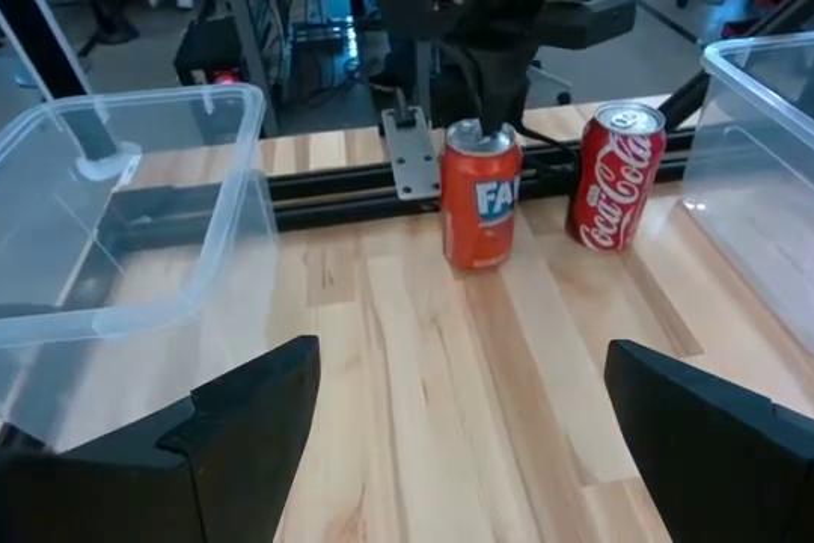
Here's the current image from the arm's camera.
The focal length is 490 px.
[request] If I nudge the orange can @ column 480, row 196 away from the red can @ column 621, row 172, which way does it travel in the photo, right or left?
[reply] left
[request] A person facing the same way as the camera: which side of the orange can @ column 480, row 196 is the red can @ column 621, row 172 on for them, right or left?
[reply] right
